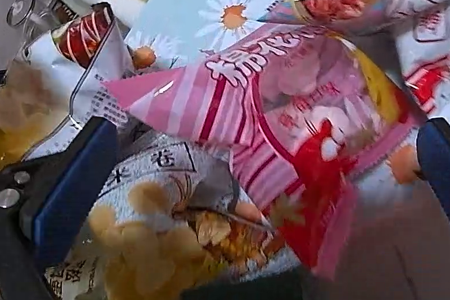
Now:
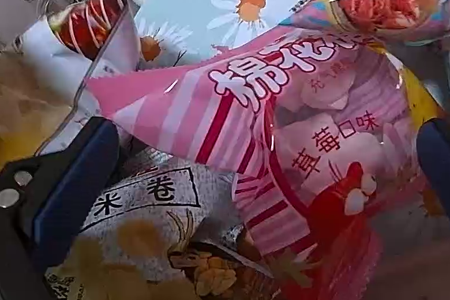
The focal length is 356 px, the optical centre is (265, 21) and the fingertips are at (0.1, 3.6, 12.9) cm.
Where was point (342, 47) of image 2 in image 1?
[306, 37]
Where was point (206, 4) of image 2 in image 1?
[194, 15]
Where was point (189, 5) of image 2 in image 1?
[179, 18]
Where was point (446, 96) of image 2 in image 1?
[401, 79]
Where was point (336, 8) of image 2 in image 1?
[300, 5]
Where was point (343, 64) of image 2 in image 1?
[308, 48]
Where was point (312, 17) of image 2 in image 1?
[282, 13]
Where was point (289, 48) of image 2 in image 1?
[265, 41]
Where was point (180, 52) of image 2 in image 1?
[173, 58]
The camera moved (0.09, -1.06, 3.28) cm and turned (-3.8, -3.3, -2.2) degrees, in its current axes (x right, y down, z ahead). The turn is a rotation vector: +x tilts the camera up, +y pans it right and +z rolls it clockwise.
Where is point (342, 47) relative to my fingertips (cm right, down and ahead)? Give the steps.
Same point in image 1: (306, 37)
Lens distortion: small
Without the rotation = (306, 37) rotated by (3.8, 3.3, 2.2) degrees = (327, 15)
Parallax in y = 15 - 47 = -32 px
Pixels from centre = 15 - 21 = -6 px
Depth = (focal length · move down - pixels from centre · move ahead) / parallax = (356 · (-1.06) - (-6) · 3.28) / (-32) = (-377.36 - (-19.68)) / (-32) = -357.68 / (-32) = 11.2 cm
Right of the camera = (x - centre x) · depth / focal length = (342 - 265) · 11.2 / 356 = 2.4 cm
Down from the camera = (y - centre y) · depth / focal length = (47 - 21) · 11.2 / 356 = 0.8 cm
Offset = (right, down, depth) - fingertips = (2.4, 0.8, 11.2) - (0.1, 3.6, 12.9) = (2.3, -2.8, -1.7) cm
Between the fingers? no
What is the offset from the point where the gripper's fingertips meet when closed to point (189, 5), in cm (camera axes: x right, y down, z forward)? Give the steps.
Same point in image 1: (179, 18)
Lens distortion: small
Without the rotation = (179, 18) rotated by (3.8, 3.3, 2.2) degrees = (201, -8)
Parallax in y = -8 - 5 = -13 px
Pixels from centre = -8 - 21 = -29 px
Depth = (focal length · move down - pixels from centre · move ahead) / parallax = (356 · (-1.06) - (-29) · 3.28) / (-13) = (-377.36 - (-95.12)) / (-13) = -282.24 / (-13) = 21.7 cm
Right of the camera = (x - centre x) · depth / focal length = (189 - 265) · 21.7 / 356 = -4.6 cm
Down from the camera = (y - centre y) · depth / focal length = (5 - 21) · 21.7 / 356 = -1.0 cm
Offset = (right, down, depth) - fingertips = (-4.6, -1.0, 21.7) - (0.1, 3.6, 12.9) = (-4.7, -4.6, 8.8) cm
Between the fingers? no
